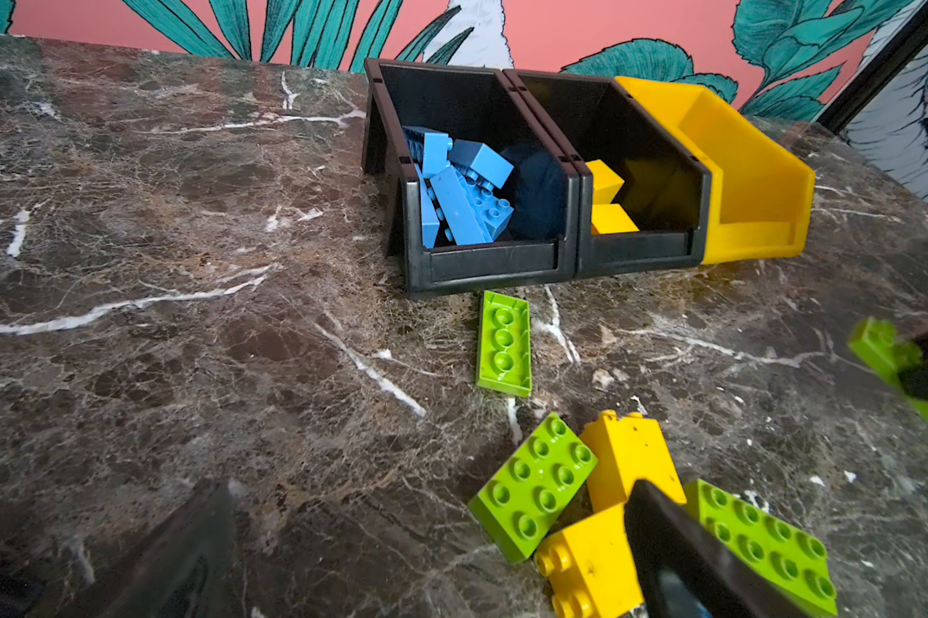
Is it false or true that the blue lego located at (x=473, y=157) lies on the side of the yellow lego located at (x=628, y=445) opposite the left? false
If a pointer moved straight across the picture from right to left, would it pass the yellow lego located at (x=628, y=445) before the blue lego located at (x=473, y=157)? yes
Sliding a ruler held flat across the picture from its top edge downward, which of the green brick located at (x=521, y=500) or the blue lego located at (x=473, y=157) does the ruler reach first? the blue lego
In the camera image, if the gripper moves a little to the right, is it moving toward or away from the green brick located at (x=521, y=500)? toward
